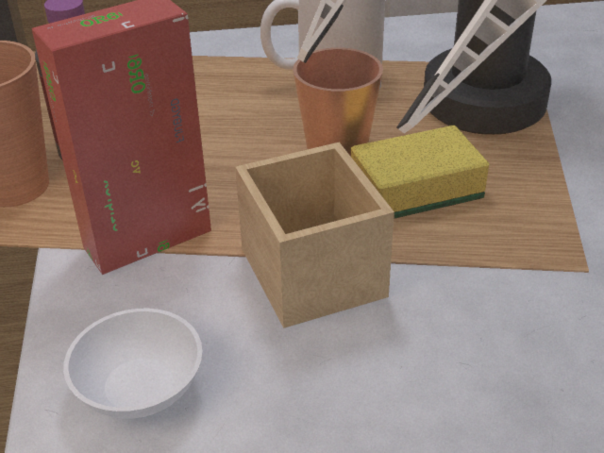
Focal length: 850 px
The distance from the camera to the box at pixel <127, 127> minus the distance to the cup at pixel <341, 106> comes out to -110 millimetres.
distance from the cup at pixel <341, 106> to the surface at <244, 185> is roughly 137 millimetres
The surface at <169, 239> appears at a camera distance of 647 millimetres.
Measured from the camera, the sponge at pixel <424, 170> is 666 millimetres away.
